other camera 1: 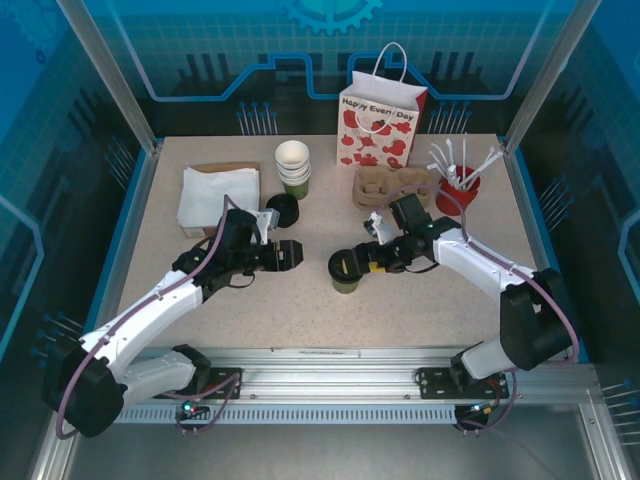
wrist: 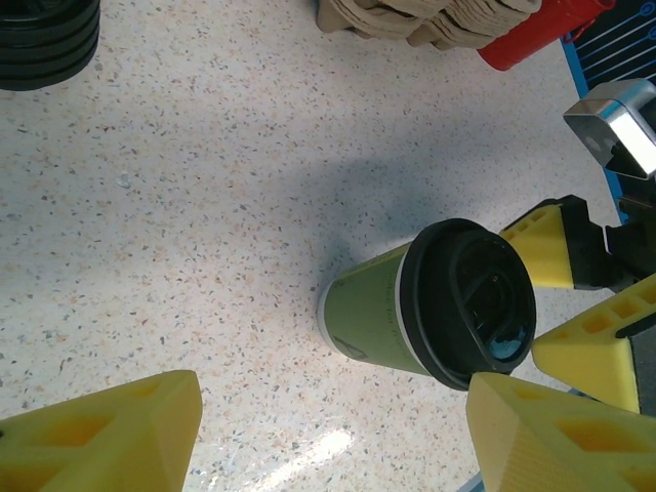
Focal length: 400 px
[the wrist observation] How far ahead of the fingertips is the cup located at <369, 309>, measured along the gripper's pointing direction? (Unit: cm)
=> about 11.0 centimetres
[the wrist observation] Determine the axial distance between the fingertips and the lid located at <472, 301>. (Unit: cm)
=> about 9.3 centimetres
